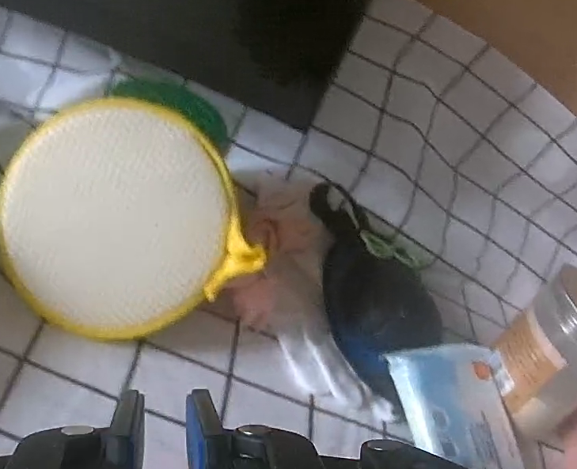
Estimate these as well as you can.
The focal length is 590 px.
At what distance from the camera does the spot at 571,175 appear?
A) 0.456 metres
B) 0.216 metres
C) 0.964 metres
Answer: A) 0.456 metres
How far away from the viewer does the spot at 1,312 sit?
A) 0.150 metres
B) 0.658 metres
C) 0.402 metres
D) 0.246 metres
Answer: D) 0.246 metres
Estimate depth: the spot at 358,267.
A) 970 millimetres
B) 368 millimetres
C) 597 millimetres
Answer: B) 368 millimetres
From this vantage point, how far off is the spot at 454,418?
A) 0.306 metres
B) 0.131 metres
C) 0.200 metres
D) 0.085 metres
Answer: A) 0.306 metres
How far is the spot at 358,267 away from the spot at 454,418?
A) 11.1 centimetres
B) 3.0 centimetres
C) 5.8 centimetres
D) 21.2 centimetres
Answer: A) 11.1 centimetres
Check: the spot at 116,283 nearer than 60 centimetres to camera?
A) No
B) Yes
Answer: B) Yes
